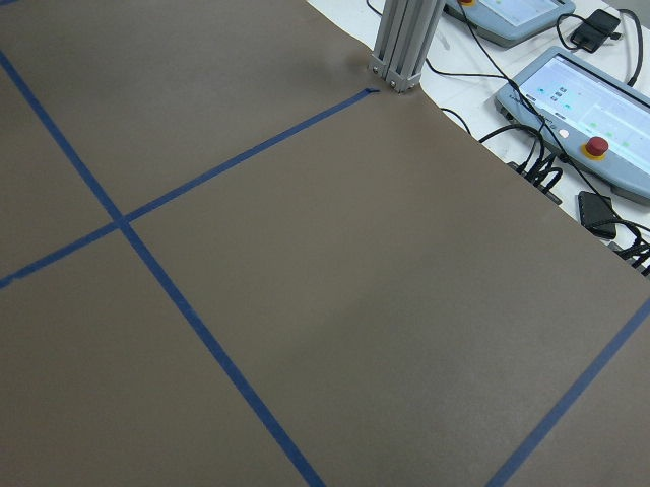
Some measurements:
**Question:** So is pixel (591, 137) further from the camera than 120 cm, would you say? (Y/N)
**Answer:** N

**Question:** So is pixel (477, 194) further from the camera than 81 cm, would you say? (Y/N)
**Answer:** N

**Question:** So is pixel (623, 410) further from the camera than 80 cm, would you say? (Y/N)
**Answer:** N

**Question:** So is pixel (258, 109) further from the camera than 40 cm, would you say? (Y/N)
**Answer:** Y

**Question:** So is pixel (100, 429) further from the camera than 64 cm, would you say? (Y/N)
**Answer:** N

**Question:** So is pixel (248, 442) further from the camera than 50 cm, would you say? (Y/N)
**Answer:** N

